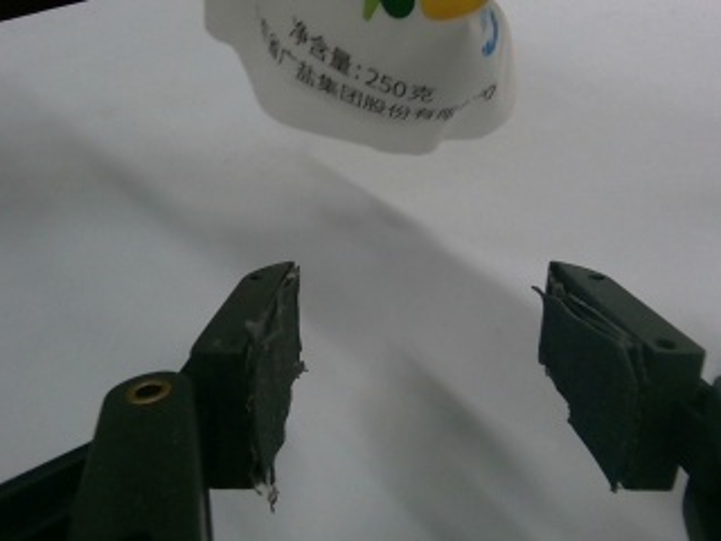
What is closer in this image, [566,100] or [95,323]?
[95,323]

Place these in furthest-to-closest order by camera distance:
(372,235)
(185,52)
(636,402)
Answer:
(185,52) > (372,235) > (636,402)

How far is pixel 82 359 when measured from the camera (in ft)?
0.474

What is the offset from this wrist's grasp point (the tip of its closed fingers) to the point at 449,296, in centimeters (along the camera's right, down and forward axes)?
(1.5, 0.2, 4.5)

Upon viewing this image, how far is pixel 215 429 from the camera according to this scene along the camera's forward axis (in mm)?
71

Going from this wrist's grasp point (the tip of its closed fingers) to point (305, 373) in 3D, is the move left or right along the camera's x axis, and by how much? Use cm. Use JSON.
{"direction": "left", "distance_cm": 2.9}

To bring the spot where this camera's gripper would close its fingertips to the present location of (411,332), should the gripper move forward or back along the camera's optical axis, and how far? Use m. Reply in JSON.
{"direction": "forward", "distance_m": 0.036}

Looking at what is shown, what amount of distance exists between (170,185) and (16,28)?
0.677ft

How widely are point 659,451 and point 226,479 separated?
6.2 cm

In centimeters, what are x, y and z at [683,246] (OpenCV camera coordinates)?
(11.5, -0.8, 16.9)

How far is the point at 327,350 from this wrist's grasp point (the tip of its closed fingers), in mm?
44

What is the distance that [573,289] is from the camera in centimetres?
8.6

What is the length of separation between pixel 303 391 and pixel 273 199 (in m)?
0.084

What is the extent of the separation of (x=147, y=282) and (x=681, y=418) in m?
0.151

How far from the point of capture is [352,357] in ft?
0.469

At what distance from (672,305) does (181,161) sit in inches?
7.59

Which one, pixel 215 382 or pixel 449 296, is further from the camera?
pixel 449 296

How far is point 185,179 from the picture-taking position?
201 millimetres

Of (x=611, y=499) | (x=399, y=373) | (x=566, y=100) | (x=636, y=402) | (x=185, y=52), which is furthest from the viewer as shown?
(x=185, y=52)

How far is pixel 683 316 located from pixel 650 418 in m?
0.102

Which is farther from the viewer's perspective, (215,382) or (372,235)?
(372,235)

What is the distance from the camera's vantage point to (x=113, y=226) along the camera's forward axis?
0.599 ft

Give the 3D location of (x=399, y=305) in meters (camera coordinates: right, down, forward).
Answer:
(0.013, 0.011, 0.155)

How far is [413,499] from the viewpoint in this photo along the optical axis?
4.57 inches

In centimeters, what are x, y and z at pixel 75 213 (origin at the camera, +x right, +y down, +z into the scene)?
(-10.7, -2.2, 18.8)

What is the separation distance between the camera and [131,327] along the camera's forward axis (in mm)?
151

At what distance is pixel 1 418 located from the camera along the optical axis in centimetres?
13.3
